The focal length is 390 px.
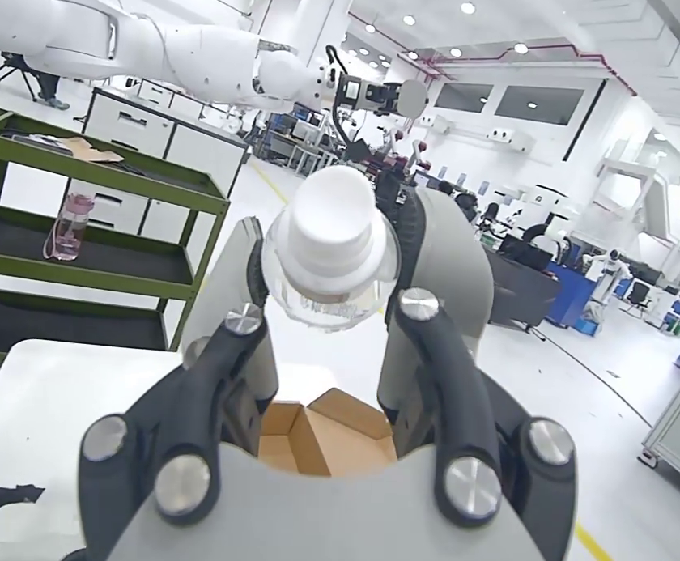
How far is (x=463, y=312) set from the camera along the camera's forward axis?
105 mm

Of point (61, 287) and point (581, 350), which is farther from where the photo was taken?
point (581, 350)

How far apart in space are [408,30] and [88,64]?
7.058 metres

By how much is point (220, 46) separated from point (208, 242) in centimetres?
80.7

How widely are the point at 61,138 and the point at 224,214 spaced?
555 millimetres

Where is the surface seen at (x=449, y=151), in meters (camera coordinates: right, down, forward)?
(1.908, -2.254, 6.525)

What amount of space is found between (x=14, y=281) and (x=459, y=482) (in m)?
1.994

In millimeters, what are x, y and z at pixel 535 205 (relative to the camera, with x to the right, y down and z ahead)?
(1793, -684, 3446)

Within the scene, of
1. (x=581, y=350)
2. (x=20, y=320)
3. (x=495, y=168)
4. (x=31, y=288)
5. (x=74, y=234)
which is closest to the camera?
(x=74, y=234)

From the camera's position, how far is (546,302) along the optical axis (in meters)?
3.544

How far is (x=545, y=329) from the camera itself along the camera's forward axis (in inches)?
154.22

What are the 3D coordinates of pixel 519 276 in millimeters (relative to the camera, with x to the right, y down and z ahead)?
(1529, -32, 3308)

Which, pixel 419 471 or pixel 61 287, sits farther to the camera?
pixel 61 287

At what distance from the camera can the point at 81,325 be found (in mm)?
1408

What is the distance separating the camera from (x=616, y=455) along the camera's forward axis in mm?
2252

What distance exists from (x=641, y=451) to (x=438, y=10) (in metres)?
6.056

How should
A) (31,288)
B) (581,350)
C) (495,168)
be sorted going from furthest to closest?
1. (495,168)
2. (581,350)
3. (31,288)

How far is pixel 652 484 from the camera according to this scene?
2116 mm

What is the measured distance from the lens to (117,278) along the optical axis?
116.4 centimetres

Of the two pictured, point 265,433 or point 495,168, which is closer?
point 265,433

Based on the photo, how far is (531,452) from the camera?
0.070 meters

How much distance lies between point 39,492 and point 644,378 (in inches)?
181.05

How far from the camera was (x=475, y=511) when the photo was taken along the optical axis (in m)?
0.058
